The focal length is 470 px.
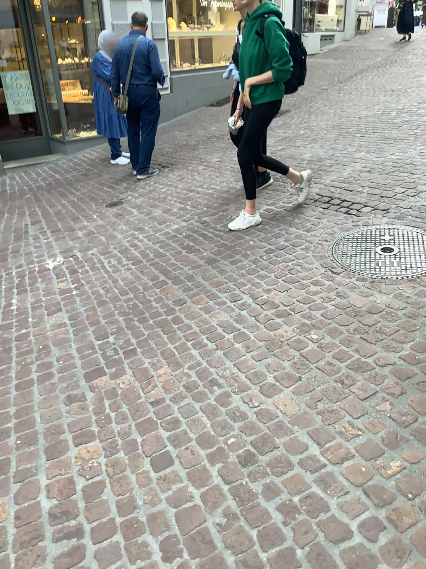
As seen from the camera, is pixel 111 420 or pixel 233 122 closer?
pixel 111 420

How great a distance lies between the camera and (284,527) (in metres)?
1.52

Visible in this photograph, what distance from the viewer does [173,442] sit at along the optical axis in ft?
6.17

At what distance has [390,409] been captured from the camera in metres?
1.89

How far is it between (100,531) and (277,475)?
2.08 ft

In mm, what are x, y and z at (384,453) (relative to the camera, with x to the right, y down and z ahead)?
(624, 635, 1717)

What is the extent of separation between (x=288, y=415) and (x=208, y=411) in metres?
0.34

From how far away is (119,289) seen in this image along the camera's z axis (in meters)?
3.09

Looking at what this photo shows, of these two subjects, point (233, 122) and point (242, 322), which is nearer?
point (242, 322)

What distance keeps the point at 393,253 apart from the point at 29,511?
8.25 feet

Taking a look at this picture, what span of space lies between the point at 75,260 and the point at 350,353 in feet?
7.38

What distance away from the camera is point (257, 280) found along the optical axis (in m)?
2.98

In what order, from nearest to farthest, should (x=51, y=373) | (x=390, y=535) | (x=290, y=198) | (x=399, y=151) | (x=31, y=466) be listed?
(x=390, y=535) → (x=31, y=466) → (x=51, y=373) → (x=290, y=198) → (x=399, y=151)

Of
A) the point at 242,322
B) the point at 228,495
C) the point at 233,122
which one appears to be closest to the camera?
the point at 228,495

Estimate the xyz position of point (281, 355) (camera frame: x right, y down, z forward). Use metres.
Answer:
(0.34, 0.37, 2.29)

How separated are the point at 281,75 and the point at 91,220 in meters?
2.13

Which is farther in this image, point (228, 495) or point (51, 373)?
point (51, 373)

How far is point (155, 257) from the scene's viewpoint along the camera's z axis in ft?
11.3

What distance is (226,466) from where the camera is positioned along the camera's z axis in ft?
5.73

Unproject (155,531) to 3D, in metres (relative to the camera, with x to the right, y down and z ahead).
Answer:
(-0.19, 0.83, 1.55)

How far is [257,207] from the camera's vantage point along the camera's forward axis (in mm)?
4027

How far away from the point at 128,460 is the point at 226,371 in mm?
620

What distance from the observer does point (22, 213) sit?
488cm
